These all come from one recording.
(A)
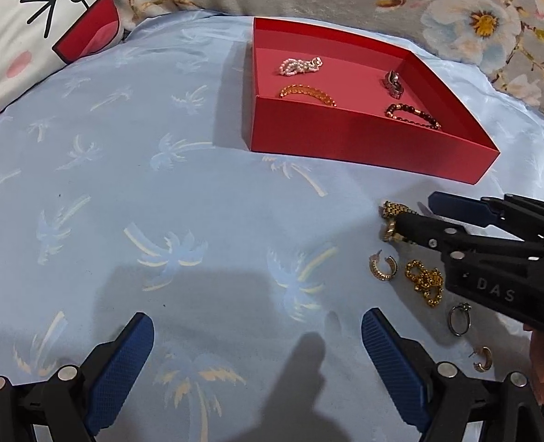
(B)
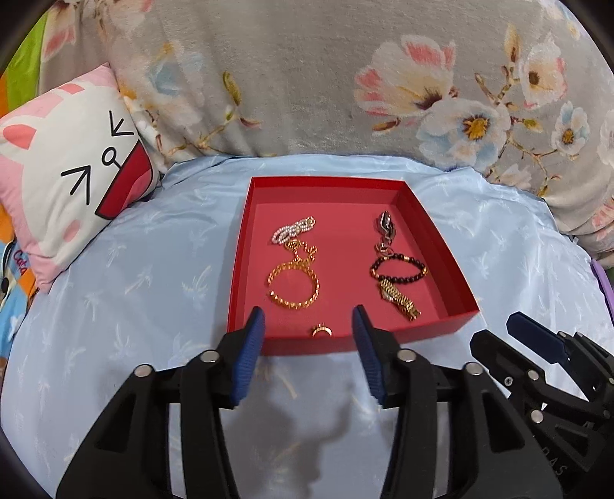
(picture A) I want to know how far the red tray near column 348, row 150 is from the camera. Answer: about 8.5 inches
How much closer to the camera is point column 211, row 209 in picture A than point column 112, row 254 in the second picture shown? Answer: 3.9 inches
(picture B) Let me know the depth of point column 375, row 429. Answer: about 6.1 inches
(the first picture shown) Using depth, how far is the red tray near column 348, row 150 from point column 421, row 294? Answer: about 4.8 inches
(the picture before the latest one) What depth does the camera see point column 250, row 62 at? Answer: about 12.7 inches
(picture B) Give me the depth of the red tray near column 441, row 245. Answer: about 10.3 inches
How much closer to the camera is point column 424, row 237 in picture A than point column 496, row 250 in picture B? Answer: 6.1 inches
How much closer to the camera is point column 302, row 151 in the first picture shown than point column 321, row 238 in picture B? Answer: 3.9 inches
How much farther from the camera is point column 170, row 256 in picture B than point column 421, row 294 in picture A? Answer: 4.8 inches
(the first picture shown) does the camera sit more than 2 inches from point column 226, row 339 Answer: yep
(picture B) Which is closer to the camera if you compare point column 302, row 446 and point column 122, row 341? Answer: point column 302, row 446
